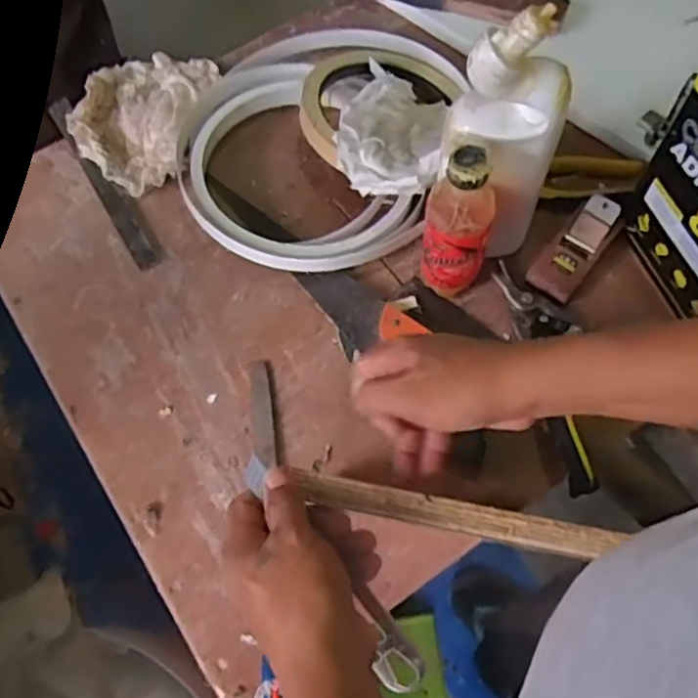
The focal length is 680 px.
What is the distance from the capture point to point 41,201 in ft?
2.37

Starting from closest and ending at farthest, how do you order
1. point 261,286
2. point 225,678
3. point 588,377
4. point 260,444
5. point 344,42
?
point 588,377 < point 225,678 < point 260,444 < point 261,286 < point 344,42

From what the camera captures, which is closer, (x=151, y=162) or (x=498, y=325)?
(x=498, y=325)

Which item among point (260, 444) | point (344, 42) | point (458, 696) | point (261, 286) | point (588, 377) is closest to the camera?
point (588, 377)

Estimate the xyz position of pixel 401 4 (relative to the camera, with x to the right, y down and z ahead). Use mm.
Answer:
(62, -406, 798)

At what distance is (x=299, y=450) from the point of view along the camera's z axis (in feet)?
1.98

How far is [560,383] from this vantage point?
382mm

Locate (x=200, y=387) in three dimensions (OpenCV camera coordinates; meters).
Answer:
(-0.136, 0.036, 0.623)

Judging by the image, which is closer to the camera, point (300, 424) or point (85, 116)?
point (300, 424)

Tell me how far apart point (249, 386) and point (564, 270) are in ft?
1.03

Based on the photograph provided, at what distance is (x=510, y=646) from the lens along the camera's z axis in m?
1.20

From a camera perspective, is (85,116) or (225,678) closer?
(225,678)

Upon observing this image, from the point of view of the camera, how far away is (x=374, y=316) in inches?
25.39

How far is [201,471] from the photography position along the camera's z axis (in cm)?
59.9

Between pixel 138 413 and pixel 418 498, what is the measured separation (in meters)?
0.30

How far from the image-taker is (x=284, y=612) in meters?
0.35

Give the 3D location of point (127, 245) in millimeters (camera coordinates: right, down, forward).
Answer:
(-225, -105, 689)

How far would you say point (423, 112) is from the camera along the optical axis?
70.8 centimetres

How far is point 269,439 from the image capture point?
24.09 inches

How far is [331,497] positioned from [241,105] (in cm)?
47.6

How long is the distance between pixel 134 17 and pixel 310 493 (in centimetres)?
159.2

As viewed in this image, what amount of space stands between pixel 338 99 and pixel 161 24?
1164 millimetres

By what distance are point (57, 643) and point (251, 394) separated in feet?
1.40
